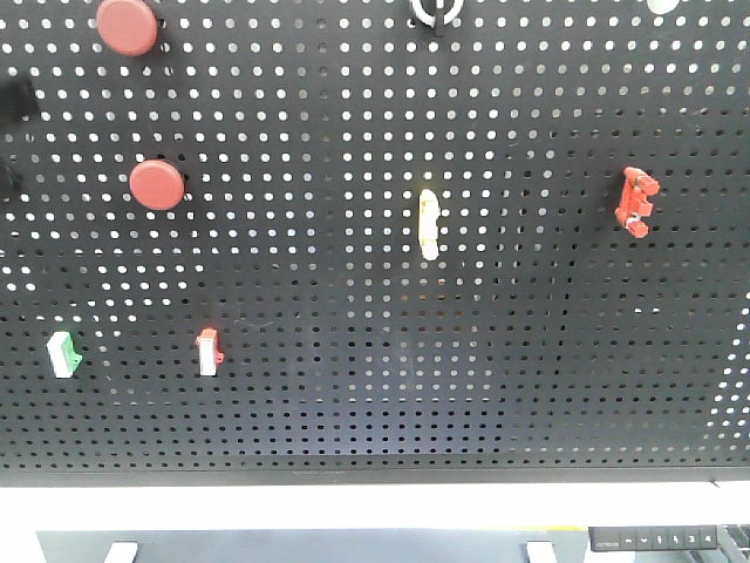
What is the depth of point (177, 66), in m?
0.416
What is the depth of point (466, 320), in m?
0.510
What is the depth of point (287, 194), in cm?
45.7
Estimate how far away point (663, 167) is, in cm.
45.4
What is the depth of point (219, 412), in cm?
55.2
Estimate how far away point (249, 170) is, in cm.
44.7
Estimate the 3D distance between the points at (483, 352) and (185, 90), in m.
0.329
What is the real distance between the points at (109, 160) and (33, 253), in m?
0.109
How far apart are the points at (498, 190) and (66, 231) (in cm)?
35.2
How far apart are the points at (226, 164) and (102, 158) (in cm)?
9.5
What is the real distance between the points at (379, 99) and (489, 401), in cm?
29.7
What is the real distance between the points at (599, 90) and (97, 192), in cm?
39.5
